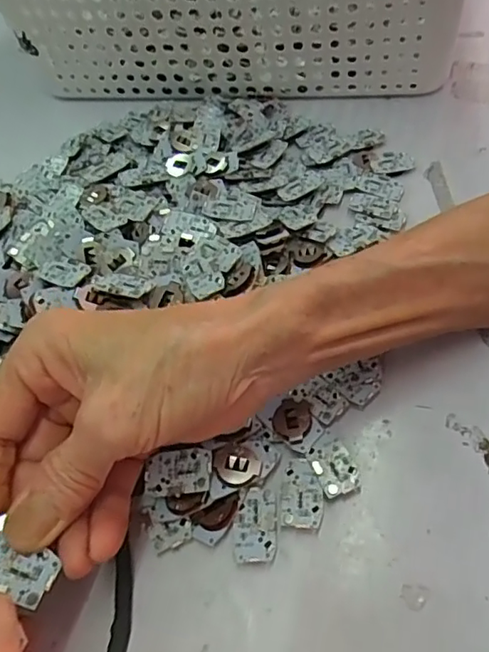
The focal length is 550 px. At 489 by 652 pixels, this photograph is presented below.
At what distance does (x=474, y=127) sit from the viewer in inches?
14.43

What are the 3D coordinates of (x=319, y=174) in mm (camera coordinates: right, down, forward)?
(48, -97, 347)

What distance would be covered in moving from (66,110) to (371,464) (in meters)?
0.35

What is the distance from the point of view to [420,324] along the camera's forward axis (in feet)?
0.79

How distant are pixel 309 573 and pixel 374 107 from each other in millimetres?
323

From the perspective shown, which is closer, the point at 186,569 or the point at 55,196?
the point at 186,569

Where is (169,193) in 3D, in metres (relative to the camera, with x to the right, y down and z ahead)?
(-0.047, -0.083, 0.348)

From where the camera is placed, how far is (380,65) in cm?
36.9

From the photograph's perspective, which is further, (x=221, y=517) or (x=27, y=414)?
(x=221, y=517)

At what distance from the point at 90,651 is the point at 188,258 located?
17.7 cm

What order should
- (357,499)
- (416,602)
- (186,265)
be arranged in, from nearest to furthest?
(416,602), (357,499), (186,265)

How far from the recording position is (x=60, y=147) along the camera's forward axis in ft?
1.32

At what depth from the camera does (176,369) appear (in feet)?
0.64

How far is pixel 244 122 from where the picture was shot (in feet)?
1.19

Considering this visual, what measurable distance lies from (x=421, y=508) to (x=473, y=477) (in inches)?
1.10

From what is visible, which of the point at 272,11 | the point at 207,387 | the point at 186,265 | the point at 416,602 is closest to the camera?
the point at 207,387

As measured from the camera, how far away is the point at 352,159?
1.164ft

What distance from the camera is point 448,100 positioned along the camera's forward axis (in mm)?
386

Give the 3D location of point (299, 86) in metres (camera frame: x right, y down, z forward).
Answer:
(0.040, -0.177, 0.395)

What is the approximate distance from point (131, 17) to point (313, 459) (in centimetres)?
30.7

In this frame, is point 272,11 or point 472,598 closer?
point 472,598

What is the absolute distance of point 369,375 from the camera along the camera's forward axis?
0.27m

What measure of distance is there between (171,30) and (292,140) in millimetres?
110
